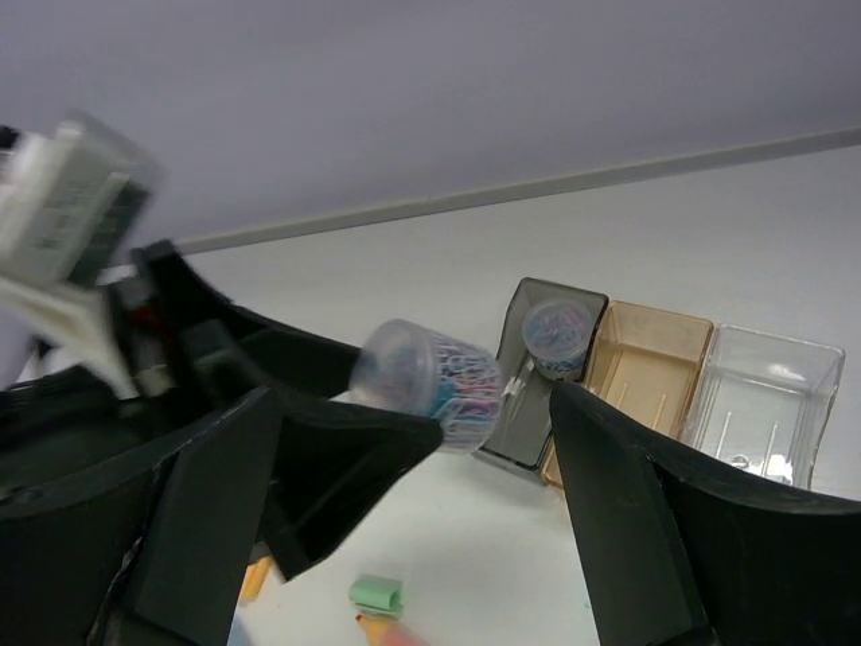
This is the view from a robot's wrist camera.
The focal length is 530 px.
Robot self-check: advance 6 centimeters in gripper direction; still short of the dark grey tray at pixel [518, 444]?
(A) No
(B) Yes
(B)

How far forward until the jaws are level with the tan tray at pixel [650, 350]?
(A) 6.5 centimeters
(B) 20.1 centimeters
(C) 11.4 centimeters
(B)

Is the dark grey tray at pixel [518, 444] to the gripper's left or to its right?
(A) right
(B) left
(A)

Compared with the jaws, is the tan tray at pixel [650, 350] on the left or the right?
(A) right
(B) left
(A)

